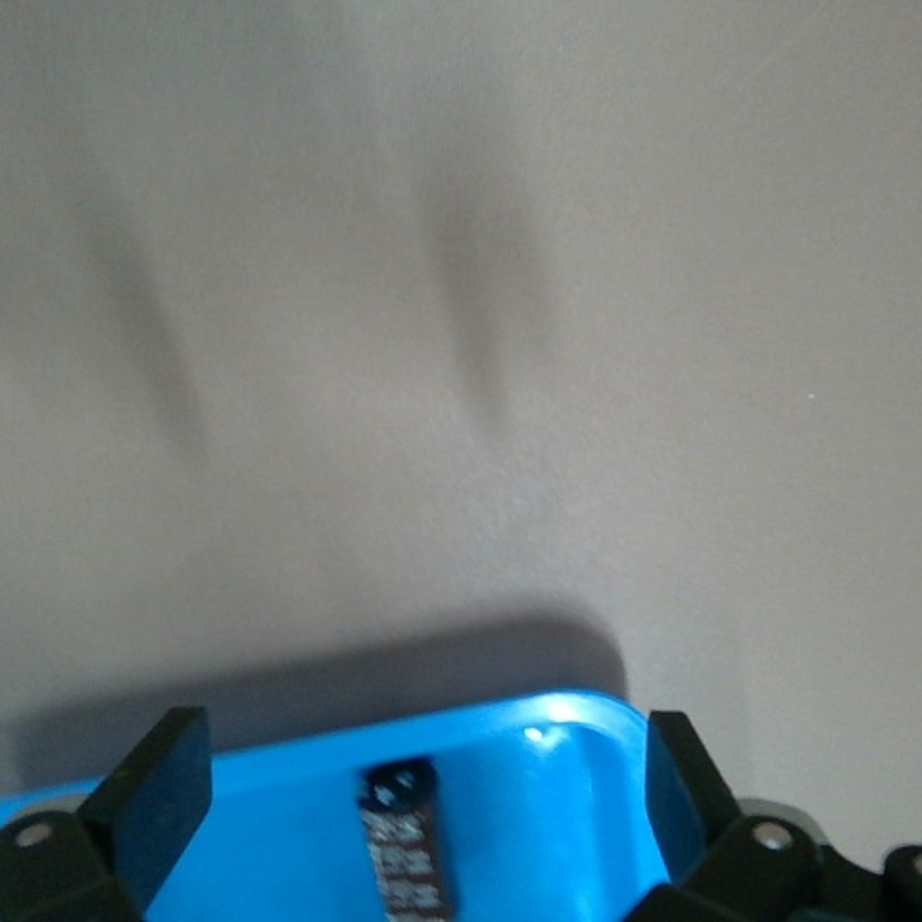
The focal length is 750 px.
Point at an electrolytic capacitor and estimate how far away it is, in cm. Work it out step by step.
Pixel: (398, 805)
Opposite edges: (370, 848), (439, 839)
Span in pixels = √((439 − 370)² + (848 − 839)²) = 70 px
Actual span ≈ 2.4 cm
Depth = focal length × actual span / span in pixels = 750 × 2.4 / 70 = 25.7 cm
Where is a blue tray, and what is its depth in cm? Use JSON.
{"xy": [542, 821], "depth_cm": 29.4}
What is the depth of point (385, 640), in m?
0.263
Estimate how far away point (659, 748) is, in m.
0.137
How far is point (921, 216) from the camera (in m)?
0.234
